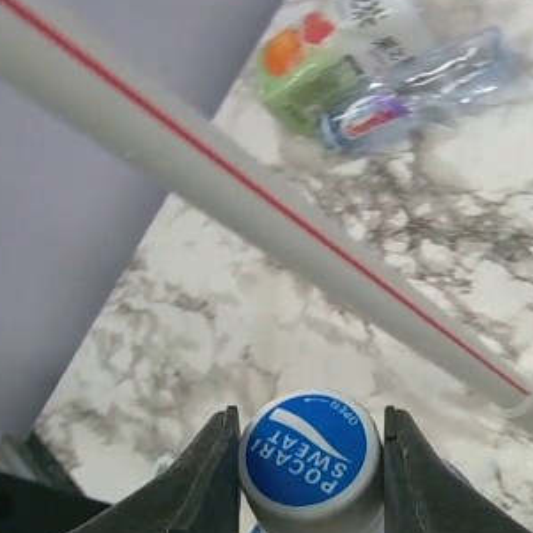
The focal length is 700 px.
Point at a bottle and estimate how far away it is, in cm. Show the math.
Location: (461, 75)
Edge pixels: (320, 135), (510, 57)
Span in the image = sqrt((510 - 320)**2 + (135 - 57)**2) = 205 px
Actual span ~ 17.8 cm
Distance = focal length * actual span / span in the image = 700 * 17.8 / 205 = 60.8 cm
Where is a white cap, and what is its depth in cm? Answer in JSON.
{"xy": [312, 445], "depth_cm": 13.1}
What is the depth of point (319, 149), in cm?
69.2
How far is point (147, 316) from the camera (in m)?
0.757
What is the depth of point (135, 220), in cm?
84.1
